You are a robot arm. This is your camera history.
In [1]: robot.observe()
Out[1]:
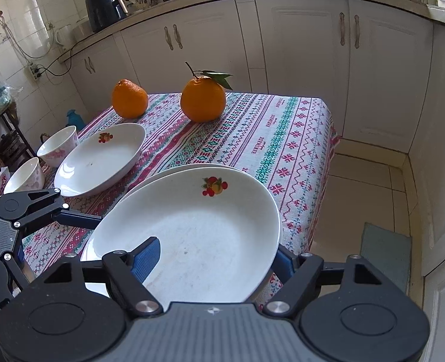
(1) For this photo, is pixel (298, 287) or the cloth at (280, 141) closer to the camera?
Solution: pixel (298, 287)
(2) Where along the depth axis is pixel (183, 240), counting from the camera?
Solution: 16.7 centimeters
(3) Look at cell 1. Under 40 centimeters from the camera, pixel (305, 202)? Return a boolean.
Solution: true
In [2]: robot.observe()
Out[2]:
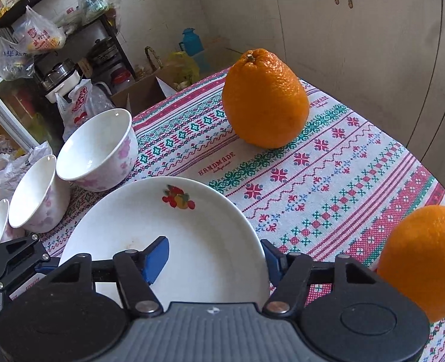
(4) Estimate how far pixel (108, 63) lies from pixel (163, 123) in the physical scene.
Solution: 121.2 centimeters
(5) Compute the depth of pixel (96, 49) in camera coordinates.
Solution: 104.5 centimeters
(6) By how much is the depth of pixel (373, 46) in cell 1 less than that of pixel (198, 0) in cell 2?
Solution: 63.4 centimeters
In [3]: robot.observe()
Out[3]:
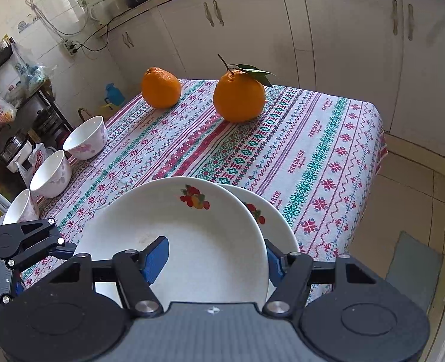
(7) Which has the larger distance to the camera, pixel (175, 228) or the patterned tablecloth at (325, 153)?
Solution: the patterned tablecloth at (325, 153)
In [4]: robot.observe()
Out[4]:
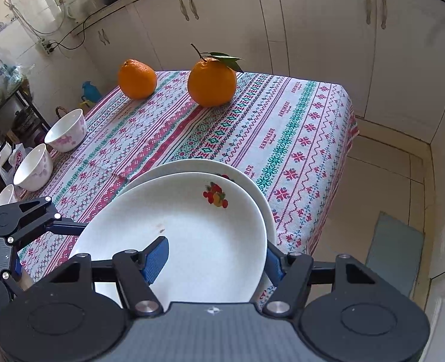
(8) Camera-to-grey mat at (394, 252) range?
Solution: 57.6 centimeters
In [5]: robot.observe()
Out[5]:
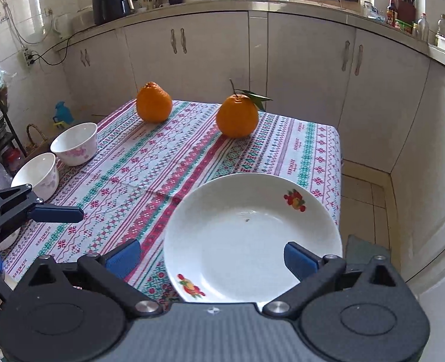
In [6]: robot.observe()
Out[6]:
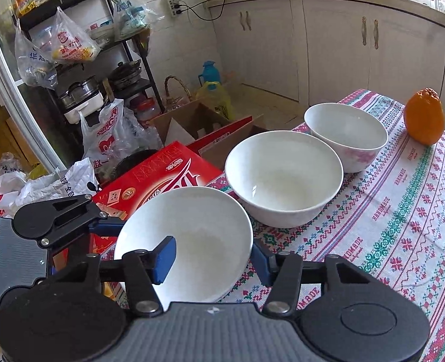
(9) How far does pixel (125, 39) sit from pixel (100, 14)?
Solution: 42.8 centimeters
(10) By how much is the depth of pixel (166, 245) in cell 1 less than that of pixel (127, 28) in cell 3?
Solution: 101.6 centimeters
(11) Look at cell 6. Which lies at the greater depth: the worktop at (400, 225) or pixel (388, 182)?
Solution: pixel (388, 182)
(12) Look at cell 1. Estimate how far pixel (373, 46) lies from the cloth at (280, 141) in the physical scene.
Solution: 74.1 centimeters
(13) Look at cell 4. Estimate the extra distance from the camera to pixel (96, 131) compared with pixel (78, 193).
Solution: 10.0 centimeters
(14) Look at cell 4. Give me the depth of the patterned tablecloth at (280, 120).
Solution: 29.7 centimeters
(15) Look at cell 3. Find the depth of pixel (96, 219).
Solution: 16.7 centimeters
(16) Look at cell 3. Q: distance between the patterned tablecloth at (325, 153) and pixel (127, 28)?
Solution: 159.3 centimeters
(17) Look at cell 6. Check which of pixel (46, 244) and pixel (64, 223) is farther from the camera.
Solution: pixel (64, 223)
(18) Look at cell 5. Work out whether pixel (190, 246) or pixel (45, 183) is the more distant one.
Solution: pixel (45, 183)
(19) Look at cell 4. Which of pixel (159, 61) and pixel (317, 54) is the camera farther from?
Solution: pixel (159, 61)
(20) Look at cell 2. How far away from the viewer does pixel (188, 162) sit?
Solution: 22.7 centimeters
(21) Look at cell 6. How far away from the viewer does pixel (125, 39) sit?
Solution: 89.0 centimeters
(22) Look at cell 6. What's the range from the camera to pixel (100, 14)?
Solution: 94.6 centimeters
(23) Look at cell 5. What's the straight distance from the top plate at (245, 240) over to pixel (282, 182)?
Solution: 8.2 centimeters
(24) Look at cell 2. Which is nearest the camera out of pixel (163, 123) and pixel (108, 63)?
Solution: pixel (163, 123)
